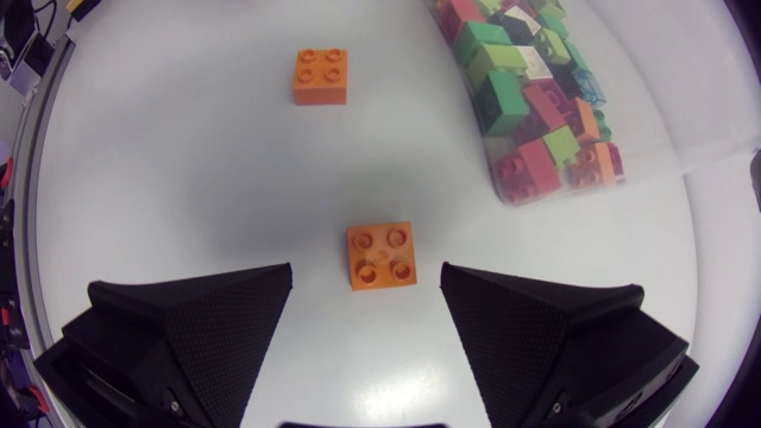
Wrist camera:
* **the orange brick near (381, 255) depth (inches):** 4.9
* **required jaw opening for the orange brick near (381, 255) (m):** 0.032
